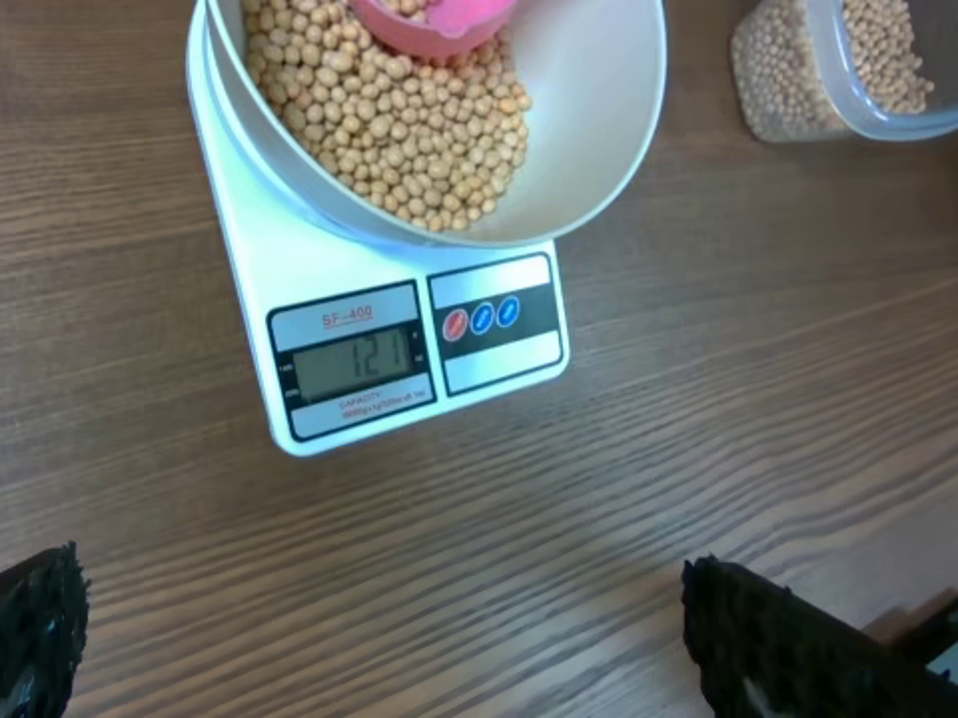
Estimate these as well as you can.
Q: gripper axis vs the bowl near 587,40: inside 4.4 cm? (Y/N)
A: N.
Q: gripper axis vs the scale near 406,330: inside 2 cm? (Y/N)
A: N.
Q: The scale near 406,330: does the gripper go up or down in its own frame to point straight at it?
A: Down.
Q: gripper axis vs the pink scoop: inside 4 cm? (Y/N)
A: N.
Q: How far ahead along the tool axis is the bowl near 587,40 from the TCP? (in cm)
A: 21.9 cm.
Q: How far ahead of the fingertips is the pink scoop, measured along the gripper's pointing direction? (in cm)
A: 19.6 cm.
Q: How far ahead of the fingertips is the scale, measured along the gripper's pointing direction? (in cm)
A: 18.6 cm.
